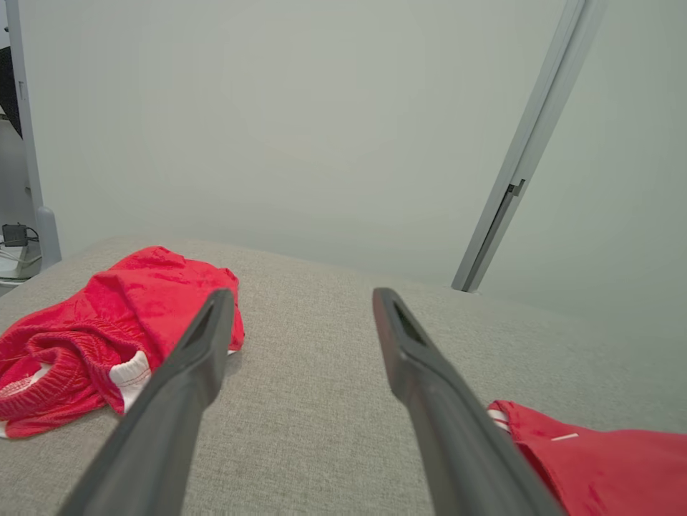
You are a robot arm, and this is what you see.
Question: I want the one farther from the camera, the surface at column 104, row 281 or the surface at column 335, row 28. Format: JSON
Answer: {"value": "surface at column 335, row 28"}

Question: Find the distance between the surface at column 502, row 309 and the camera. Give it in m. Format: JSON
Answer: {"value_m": 0.488}

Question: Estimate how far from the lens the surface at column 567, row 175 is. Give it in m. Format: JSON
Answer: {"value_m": 0.737}

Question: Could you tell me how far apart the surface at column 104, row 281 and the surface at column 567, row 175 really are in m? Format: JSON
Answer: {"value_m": 0.815}

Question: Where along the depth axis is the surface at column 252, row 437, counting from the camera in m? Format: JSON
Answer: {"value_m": 0.222}

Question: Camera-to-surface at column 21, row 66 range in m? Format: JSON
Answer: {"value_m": 0.622}

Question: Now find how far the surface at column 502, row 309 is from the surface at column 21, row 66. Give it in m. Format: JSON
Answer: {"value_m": 0.965}

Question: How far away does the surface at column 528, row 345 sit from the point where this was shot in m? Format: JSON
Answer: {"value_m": 0.406}

